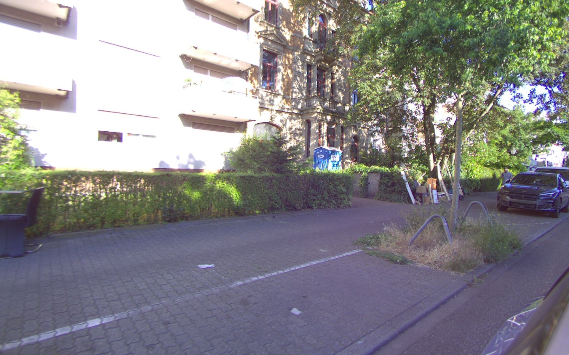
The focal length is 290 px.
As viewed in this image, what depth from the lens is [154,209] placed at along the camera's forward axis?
21.2ft

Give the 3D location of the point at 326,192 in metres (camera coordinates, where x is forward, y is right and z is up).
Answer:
(9.76, 1.51, -0.60)

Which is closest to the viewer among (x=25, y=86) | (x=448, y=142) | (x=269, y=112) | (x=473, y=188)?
(x=25, y=86)

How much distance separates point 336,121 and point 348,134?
1350mm

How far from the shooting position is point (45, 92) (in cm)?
1078

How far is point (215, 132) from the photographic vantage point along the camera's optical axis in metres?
15.4

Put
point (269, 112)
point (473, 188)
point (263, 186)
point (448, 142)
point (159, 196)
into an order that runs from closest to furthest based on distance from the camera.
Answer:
point (159, 196) < point (263, 186) < point (448, 142) < point (269, 112) < point (473, 188)

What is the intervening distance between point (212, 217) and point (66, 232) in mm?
2955

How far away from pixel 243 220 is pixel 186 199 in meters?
1.48

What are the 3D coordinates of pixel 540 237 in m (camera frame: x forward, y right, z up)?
(7.00, 6.18, -1.47)

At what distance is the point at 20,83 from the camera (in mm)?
9632

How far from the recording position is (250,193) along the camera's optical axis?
7825mm

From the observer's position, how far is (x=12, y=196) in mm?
4758

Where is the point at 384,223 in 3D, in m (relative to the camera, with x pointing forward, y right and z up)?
(7.82, 2.75, -1.27)

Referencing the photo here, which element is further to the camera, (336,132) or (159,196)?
(336,132)

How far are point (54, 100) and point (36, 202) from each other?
8129mm

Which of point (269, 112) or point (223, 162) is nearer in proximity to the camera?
point (223, 162)

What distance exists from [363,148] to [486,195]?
348 inches

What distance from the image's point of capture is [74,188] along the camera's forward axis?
5.49 m

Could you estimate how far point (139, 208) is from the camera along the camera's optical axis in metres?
6.10

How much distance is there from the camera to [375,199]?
42.7 feet

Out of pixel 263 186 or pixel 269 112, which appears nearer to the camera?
pixel 263 186

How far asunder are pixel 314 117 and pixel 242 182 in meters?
11.4
